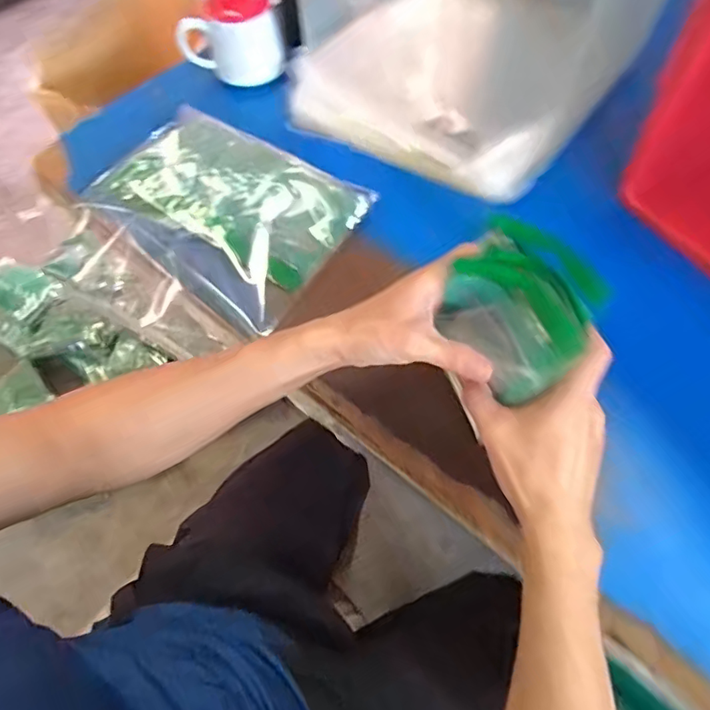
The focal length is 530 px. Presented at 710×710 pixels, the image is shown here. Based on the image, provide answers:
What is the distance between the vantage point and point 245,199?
1.973 ft

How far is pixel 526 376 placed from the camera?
0.378 metres

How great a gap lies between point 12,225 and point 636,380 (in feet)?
6.173

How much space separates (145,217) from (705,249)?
662 mm

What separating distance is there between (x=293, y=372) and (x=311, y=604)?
0.293 meters

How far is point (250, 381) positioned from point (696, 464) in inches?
22.18

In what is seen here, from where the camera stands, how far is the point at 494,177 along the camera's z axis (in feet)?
1.985

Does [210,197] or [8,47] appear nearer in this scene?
[210,197]

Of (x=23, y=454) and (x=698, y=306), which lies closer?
(x=23, y=454)

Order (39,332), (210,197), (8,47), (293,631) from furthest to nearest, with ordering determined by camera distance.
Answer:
(8,47) → (39,332) → (210,197) → (293,631)

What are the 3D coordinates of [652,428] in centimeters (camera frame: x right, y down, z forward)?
(38.6, 9.5, 68.8)

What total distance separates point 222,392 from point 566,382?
0.256 meters

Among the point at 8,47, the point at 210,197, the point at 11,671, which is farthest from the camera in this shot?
the point at 8,47

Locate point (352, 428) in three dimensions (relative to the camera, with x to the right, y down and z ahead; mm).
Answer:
(-2, 69, 498)

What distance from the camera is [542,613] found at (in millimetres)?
334

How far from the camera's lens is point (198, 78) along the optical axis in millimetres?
724

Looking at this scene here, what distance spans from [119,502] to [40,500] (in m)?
0.911

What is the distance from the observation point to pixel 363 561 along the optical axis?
1.137 m

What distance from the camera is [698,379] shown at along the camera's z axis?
66.5 centimetres

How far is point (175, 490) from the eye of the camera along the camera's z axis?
123.3 centimetres

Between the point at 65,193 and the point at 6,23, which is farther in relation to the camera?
the point at 6,23

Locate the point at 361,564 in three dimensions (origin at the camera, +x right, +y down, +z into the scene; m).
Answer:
(0.013, 0.447, 1.129)

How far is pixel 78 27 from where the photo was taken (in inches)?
39.36
